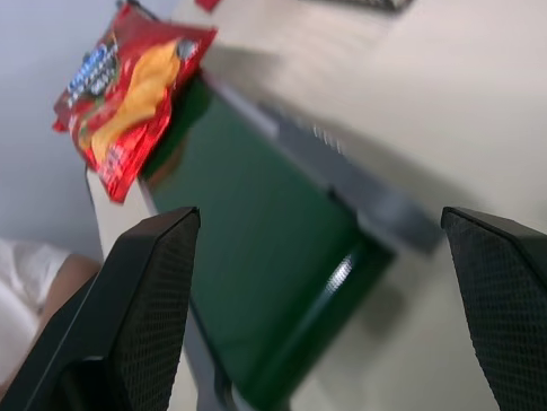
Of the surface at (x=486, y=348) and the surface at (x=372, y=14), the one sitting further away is the surface at (x=372, y=14).
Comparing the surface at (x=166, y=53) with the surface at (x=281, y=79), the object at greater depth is the surface at (x=281, y=79).
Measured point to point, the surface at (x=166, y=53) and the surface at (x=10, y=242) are 70 centimeters apart.
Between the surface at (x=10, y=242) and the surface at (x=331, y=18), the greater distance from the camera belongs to the surface at (x=10, y=242).
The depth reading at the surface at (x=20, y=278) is 79 centimeters.
